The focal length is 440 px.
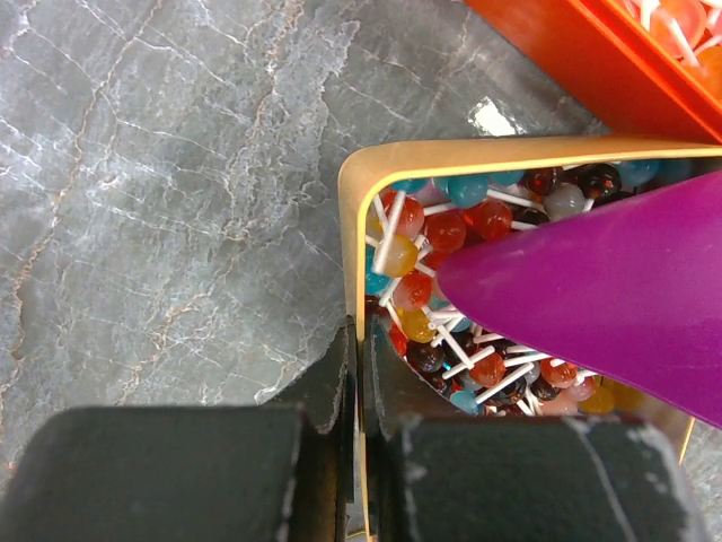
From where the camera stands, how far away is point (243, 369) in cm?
20.4

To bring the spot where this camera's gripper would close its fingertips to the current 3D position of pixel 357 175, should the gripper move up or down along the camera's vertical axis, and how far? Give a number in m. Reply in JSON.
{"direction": "up", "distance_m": 0.048}

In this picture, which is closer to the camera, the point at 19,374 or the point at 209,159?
the point at 209,159

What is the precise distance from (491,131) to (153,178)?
136 millimetres

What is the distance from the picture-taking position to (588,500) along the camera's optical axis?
0.030 meters

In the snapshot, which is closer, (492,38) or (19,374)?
(492,38)

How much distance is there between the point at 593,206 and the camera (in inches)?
6.14

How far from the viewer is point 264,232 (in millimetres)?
185

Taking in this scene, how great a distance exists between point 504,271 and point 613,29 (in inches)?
3.05

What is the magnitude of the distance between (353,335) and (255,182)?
8.6 centimetres

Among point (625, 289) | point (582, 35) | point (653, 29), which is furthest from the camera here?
point (653, 29)

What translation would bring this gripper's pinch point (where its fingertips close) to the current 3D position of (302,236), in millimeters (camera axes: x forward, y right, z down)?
(36, -25, -34)

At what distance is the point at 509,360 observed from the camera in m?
0.172

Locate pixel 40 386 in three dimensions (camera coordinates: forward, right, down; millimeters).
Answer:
(203, -152, 53)

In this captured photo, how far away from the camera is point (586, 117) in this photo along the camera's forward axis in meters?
0.175

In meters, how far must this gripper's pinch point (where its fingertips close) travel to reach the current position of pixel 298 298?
0.054

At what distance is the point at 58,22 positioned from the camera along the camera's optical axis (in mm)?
158

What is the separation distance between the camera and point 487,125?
175 millimetres

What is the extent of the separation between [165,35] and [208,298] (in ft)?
0.339

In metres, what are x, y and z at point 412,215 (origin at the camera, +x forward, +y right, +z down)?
(0.151, 0.015, -0.020)

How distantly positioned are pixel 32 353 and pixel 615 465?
0.783ft

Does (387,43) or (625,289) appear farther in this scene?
(387,43)

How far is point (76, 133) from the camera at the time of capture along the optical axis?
170 millimetres

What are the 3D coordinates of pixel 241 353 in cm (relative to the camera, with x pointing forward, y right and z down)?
(20.2, -5.7, 3.7)

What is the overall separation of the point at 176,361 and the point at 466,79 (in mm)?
173

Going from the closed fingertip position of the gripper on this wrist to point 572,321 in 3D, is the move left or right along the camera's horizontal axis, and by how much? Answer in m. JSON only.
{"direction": "right", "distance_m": 0.056}

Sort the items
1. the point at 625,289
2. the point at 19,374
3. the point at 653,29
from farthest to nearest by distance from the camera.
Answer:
the point at 19,374 → the point at 653,29 → the point at 625,289
